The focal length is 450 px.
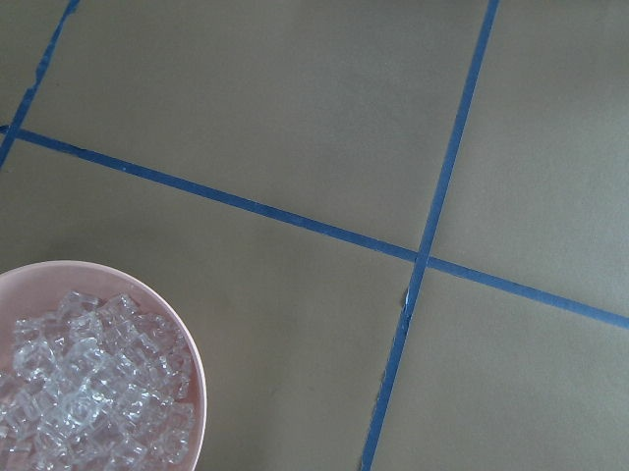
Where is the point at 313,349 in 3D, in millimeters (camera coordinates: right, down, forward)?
(-2, 104, 405)

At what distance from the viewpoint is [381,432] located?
1.297 ft

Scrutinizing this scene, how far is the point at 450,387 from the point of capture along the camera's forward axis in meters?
0.404

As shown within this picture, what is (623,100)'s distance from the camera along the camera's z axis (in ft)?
1.503

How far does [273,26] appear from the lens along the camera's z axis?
0.459 m

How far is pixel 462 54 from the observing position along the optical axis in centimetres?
46.1

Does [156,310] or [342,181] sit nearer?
[156,310]

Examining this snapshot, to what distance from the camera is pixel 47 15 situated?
0.452 m

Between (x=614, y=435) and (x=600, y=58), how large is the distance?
14.50 inches

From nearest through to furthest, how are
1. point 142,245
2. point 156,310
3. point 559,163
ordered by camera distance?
point 156,310
point 142,245
point 559,163

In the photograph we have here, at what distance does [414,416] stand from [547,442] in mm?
121

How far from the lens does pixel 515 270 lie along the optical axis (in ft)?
1.391

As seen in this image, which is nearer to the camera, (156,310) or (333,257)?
(156,310)

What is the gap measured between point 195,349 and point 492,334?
0.265m

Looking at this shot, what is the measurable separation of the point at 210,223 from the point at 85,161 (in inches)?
5.25

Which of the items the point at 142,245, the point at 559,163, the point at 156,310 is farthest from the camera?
the point at 559,163

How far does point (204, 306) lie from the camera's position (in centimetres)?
40.8

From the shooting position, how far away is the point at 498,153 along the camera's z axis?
0.443m

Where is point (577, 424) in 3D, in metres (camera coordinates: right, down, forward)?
(0.234, 0.170, 0.402)

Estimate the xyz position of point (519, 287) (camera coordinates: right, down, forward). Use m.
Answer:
(0.190, 0.050, 0.421)

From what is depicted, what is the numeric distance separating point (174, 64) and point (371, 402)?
37.2 cm

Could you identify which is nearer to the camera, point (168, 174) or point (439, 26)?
point (168, 174)

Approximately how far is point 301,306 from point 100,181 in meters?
0.222
